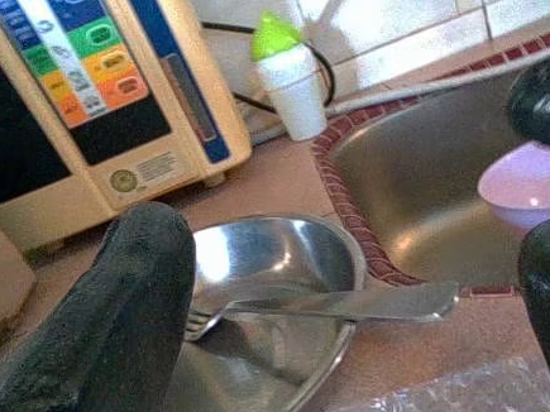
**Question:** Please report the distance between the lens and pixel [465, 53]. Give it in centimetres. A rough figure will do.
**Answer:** Close to 55 centimetres.

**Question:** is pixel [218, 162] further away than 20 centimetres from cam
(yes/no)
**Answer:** Yes.

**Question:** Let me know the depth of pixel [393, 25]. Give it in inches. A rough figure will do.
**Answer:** 22 inches from the camera.

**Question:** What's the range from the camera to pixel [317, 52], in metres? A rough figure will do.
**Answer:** About 0.54 metres from the camera.

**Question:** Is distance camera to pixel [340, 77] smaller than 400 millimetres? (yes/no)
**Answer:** No.

